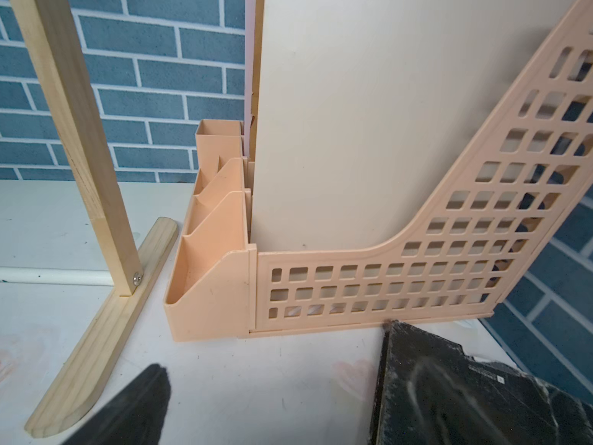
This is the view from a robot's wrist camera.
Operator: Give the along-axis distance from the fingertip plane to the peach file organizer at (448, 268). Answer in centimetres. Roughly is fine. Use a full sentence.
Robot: Along the gripper's pointing direction, the peach file organizer lies ahead of the fingertips by 12 centimeters.
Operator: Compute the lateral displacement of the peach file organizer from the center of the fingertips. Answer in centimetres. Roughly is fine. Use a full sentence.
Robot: The TCP must translate sideways to align with the peach file organizer, by 14 centimeters right.
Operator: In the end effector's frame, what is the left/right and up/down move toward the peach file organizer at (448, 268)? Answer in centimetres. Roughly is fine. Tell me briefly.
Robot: Move the gripper 14 centimeters right and 5 centimeters down.
